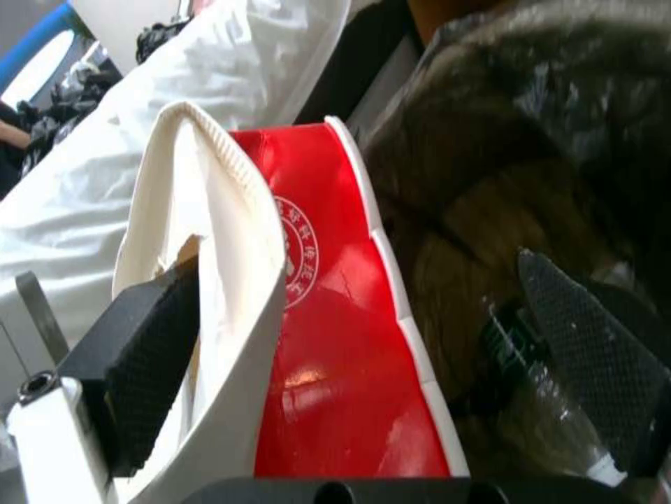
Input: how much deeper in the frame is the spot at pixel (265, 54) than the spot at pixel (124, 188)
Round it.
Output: About 17 centimetres
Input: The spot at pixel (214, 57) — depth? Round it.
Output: About 70 centimetres
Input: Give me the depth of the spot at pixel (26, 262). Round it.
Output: About 52 centimetres
